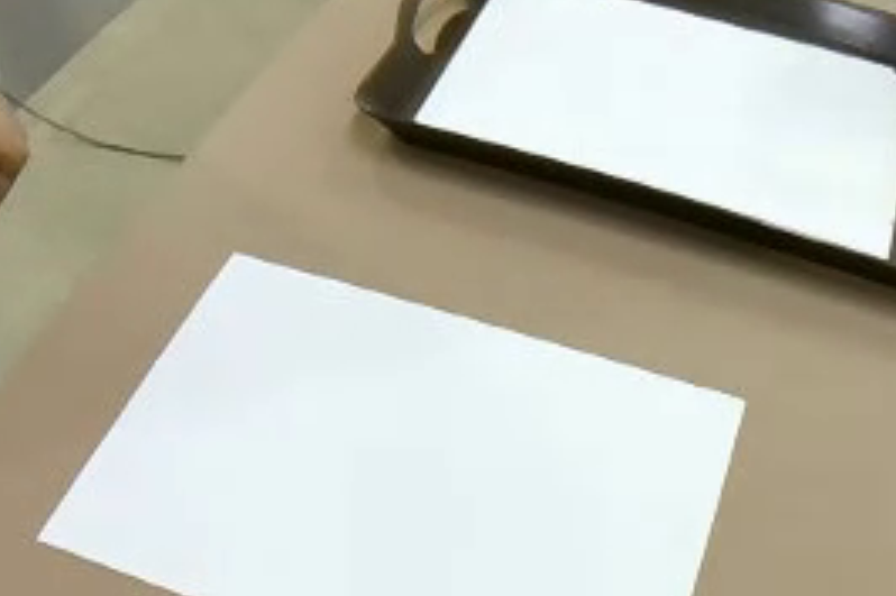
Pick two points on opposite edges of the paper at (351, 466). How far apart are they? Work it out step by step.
Real span ≈ 29.4 cm
Edge pixels: (136, 396), (696, 578)
Apparent span = sqrt((696 - 136)^2 + (578 - 396)^2) = 589 px
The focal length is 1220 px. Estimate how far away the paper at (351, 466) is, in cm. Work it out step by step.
Distance from the camera = focal length * real span / apparent span = 1220 * 29.4 / 589 = 60.9 cm
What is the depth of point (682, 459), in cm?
60.2
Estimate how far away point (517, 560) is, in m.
0.56
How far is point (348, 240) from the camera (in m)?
0.68
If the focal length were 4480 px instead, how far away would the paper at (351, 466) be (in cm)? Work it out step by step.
Distance from the camera = focal length * real span / apparent span = 4480 * 29.4 / 589 = 223.6 cm
